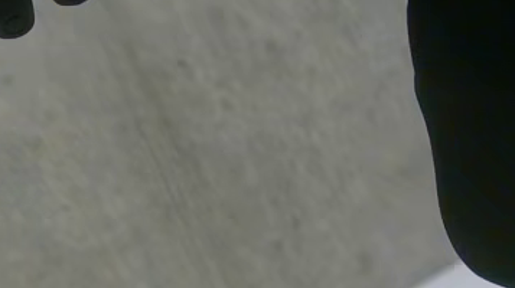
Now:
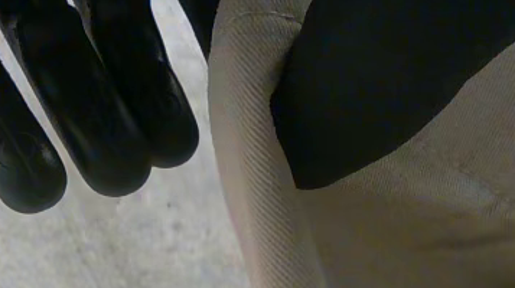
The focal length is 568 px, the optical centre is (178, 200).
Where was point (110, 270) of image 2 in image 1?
[165, 142]
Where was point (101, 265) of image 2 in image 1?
[157, 138]
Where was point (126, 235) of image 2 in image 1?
[179, 111]
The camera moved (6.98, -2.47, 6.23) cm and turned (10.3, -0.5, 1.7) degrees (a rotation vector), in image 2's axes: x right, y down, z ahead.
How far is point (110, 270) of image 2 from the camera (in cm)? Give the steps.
In image 1: (165, 142)
Lens distortion: small
With the camera's turn undone = (165, 142) rotated by (-10.3, 0.5, -1.7) degrees = (170, 245)
Disparity in x = 170 - 110 = 60 px
Pixels from centre = 170 - 178 = -8 px
Depth = (focal length * move right - pixels from centre * move ahead) / disparity = (568 * 6.98 - (-8) * 6.23) / 60 = (3964.64 - (-49.84)) / 60 = 4014.48 / 60 = 66.9 cm
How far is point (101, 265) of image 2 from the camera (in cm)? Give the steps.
In image 1: (157, 138)
Lens distortion: small
With the camera's turn undone = (157, 138) rotated by (-10.3, 0.5, -1.7) degrees = (162, 241)
Disparity in x = 162 - 101 = 61 px
Pixels from centre = 162 - 178 = -16 px
Depth = (focal length * move right - pixels from centre * move ahead) / disparity = (568 * 6.98 - (-16) * 6.23) / 61 = (3964.64 - (-99.68)) / 61 = 4064.32 / 61 = 66.6 cm
